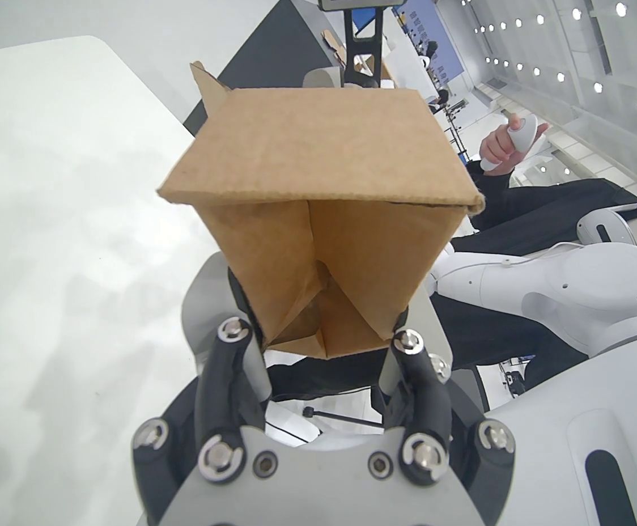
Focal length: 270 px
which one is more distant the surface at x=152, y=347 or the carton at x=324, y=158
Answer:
The surface at x=152, y=347.
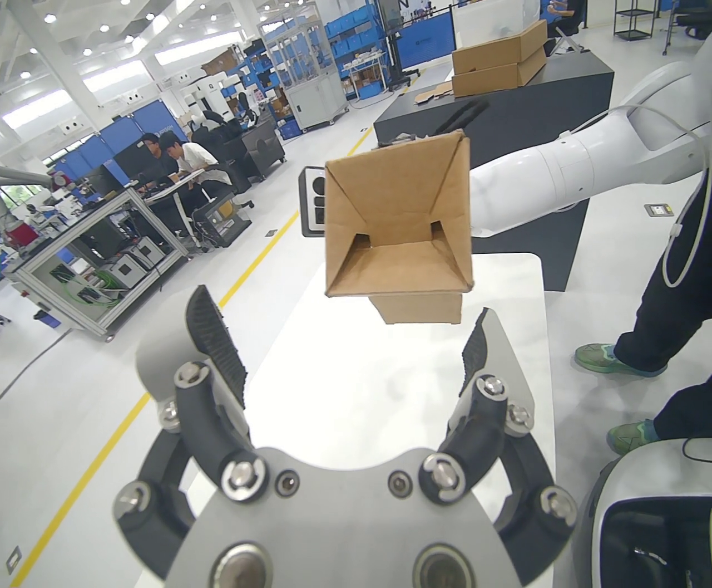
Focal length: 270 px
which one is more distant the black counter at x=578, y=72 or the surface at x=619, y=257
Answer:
The surface at x=619, y=257.
